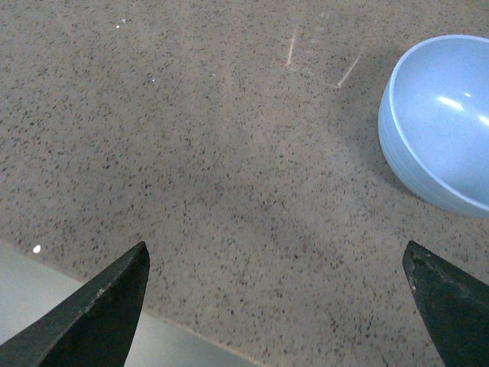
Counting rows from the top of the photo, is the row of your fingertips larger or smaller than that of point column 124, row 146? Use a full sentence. The row number is larger for the fingertips.
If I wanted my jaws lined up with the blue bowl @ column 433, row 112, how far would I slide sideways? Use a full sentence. In the left-right direction, the blue bowl is displaced from the claw by 6.0 inches to the right.
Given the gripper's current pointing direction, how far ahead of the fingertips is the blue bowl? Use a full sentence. Depth-wise, along the approach, the blue bowl lies in front of the fingers by 7.0 inches.
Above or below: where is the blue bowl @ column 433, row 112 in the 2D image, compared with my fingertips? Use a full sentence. In the 2D image, the blue bowl @ column 433, row 112 is above the fingertips.
